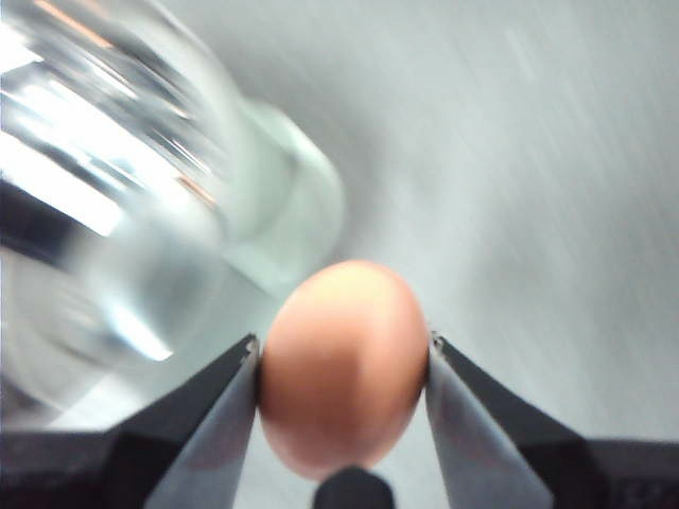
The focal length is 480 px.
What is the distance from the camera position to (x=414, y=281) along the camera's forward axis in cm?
31.6

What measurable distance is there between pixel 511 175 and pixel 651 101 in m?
0.105

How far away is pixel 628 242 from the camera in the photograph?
295 millimetres

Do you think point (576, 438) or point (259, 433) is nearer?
point (576, 438)

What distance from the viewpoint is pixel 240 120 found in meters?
0.212

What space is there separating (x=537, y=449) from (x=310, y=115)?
33.2 cm

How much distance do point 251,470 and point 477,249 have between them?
0.200 m

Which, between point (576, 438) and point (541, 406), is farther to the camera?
point (541, 406)

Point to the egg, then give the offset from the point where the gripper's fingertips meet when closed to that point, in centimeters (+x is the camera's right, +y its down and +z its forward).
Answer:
(342, 366), offset (-0.2, -0.4, -1.7)

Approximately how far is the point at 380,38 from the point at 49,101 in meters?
0.238

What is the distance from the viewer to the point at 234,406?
0.336ft

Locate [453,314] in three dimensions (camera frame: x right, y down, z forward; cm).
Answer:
(6.7, 3.9, 30.4)

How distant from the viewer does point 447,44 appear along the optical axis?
1.201 feet

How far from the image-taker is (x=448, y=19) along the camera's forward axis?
0.372m

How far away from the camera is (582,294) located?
291 mm

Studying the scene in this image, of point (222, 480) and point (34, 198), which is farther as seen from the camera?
point (34, 198)

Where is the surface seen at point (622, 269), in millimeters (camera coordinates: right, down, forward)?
(166, 10, 291)

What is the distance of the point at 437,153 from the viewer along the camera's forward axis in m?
0.340
